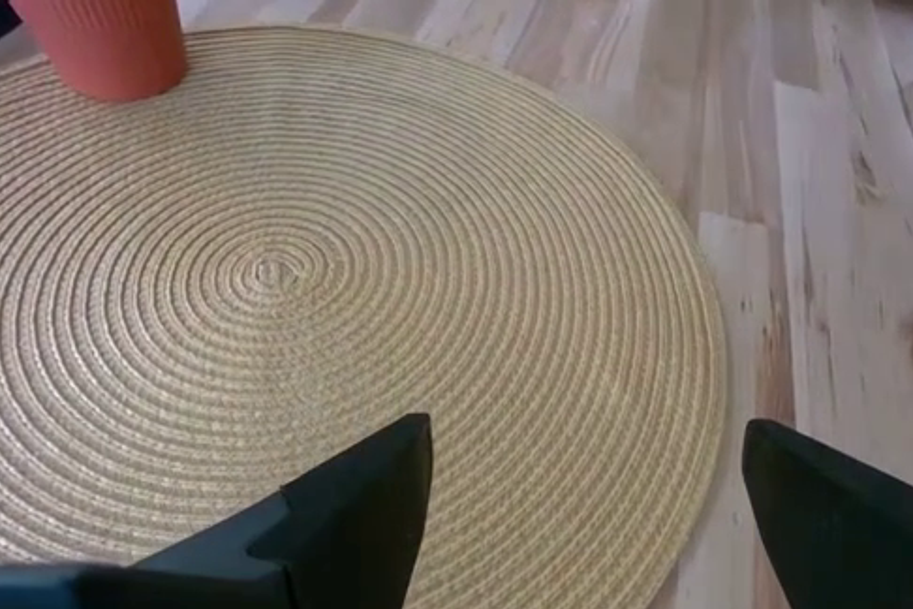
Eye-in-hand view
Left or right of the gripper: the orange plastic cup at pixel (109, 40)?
I'd say left.
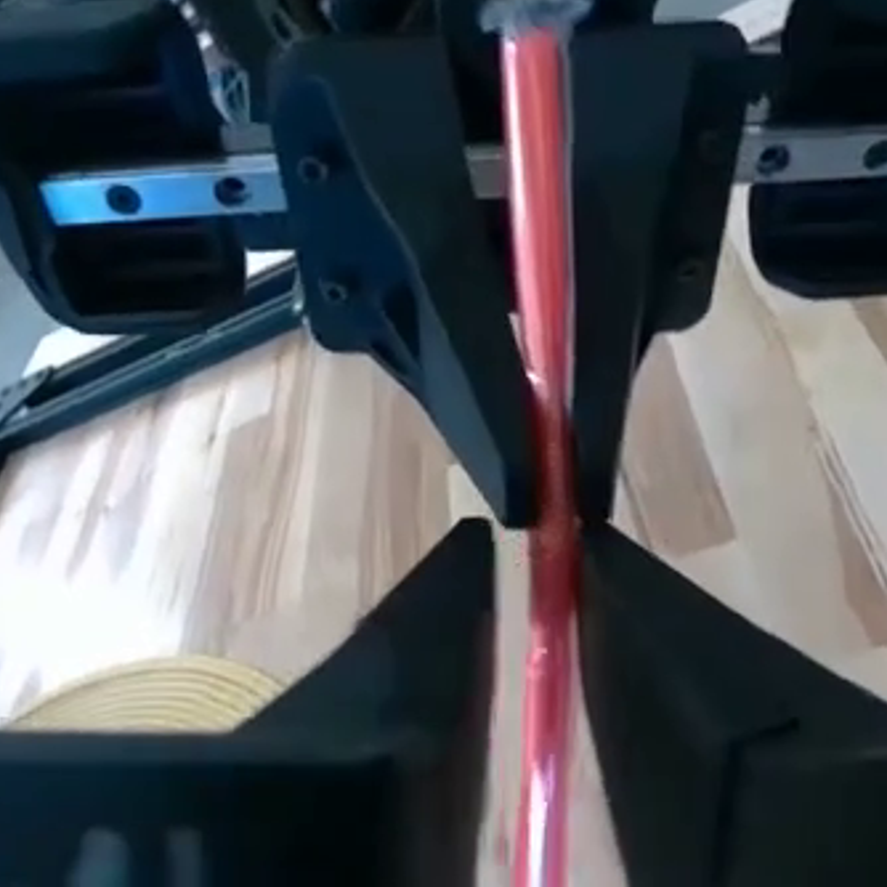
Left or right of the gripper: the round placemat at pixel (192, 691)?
I'd say left.
